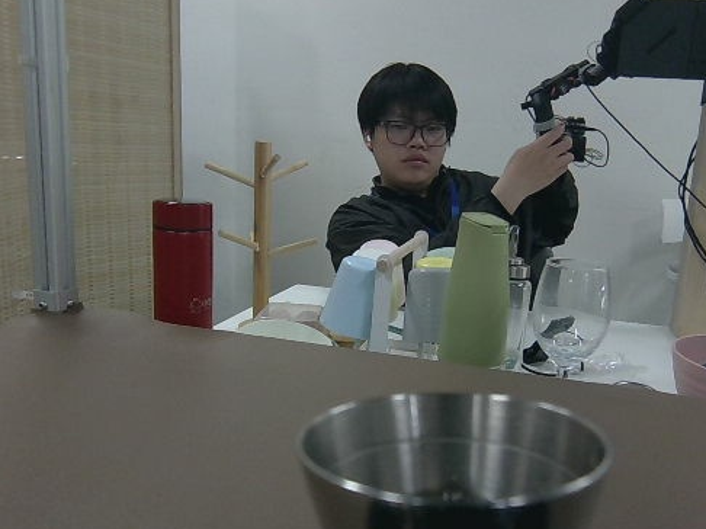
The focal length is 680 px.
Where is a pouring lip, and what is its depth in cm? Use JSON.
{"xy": [533, 497], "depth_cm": 17.9}
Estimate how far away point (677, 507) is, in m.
0.402
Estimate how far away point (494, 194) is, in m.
1.276
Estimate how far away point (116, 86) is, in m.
1.618
